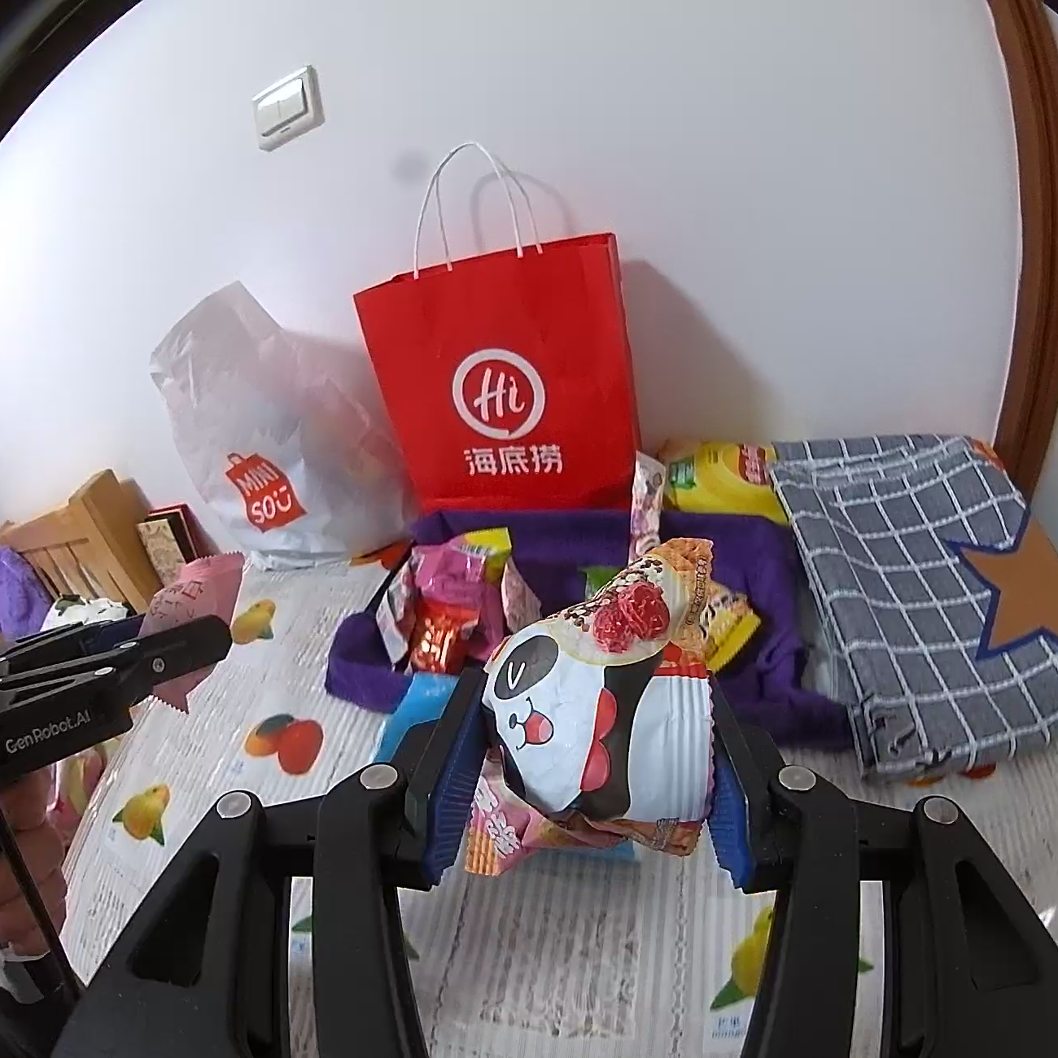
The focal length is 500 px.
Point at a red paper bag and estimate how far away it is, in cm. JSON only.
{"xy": [503, 358], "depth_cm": 38.7}
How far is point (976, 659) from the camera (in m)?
0.281
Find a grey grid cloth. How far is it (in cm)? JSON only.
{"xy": [878, 509], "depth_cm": 40.8}
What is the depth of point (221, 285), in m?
0.440
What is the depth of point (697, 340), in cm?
46.4
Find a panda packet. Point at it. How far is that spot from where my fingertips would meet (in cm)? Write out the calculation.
Where the fingertips would meet: pixel (592, 692), depth ≈ 12.9 cm
Panda packet: pixel (598, 699), depth ≈ 8.9 cm
Ahead = object depth - fingertip depth = 8.9 - 12.9 = -4.0 cm
Right of the fingertips ≈ 0.1 cm
Down from the fingertips ≈ -1.0 cm
Straight-line distance = √(ahead² + right² + down²) = √((-4.0)² + 0.1² + (-1.0)²) = 4.1 cm
